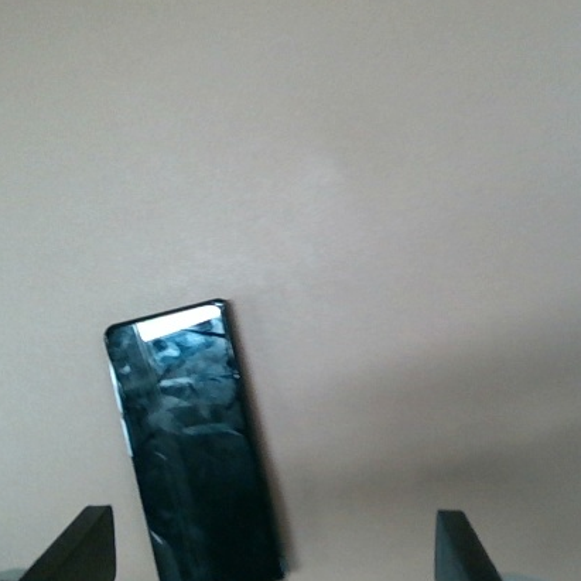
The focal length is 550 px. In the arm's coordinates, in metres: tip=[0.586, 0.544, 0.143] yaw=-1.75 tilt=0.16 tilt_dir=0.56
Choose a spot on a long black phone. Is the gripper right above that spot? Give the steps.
Long black phone: at (195, 447)
Going straight down, the gripper lands at: (322, 432)
Gap right in the image ≈ -0.070 m
Gap up in the image ≈ -0.007 m
Image right, in the arm's axes = (cos(yaw), sin(yaw)) = (cos(-1.75), sin(-1.75)) = (-0.178, -0.984)
Image up, in the arm's axes = (-sin(yaw), cos(yaw)) = (0.984, -0.178)
Move = gap right × image right + gap up × image up = -0.070 × (-0.178, -0.984) + (-0.007) × (0.984, -0.178) = (0.006, 0.070) m
Goal = tip + move = (0.586, 0.544) + (0.006, 0.070) = (0.592, 0.614) m
Length of the move = √(0.006² + 0.070²) = 0.070 m
Lined up (within 0.02 m)? 0.070 ≥ 0.02, so no
